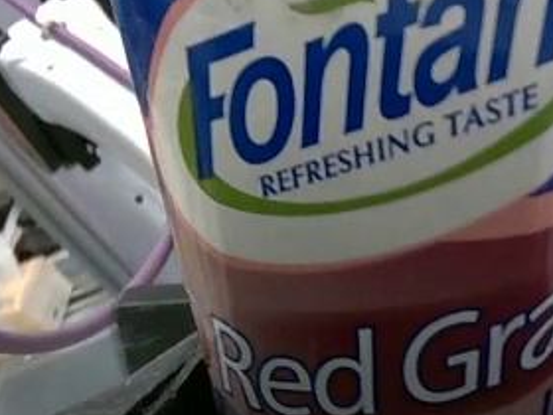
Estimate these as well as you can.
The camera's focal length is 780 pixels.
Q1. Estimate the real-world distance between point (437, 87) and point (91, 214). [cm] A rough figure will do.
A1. About 84 centimetres.

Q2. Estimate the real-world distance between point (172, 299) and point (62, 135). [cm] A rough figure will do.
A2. About 33 centimetres.

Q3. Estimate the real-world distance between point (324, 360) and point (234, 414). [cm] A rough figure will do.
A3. About 2 centimetres.

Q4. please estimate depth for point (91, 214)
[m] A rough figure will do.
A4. About 0.89 metres.

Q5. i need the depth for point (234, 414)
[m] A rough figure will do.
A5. About 0.11 metres.

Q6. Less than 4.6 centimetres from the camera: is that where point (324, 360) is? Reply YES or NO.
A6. NO.

